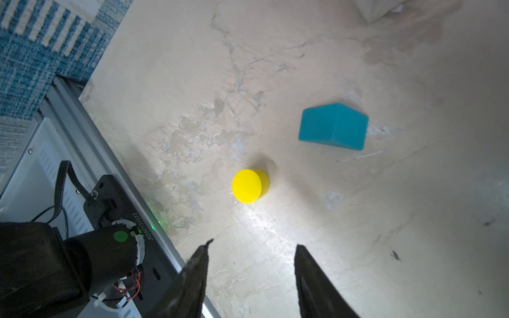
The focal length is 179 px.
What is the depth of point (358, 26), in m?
0.167
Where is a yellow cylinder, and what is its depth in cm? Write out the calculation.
Pixel: (249, 185)
Endpoints: (250, 169), (250, 203)
Apparent size = 203 - 169 = 34 px
Actual size ≈ 2.9 cm
Distance from the camera = focal length × actual size / apparent size = 179 × 2.9 / 34 = 15.3 cm
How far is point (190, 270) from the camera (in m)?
0.075
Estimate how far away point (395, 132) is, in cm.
15.4
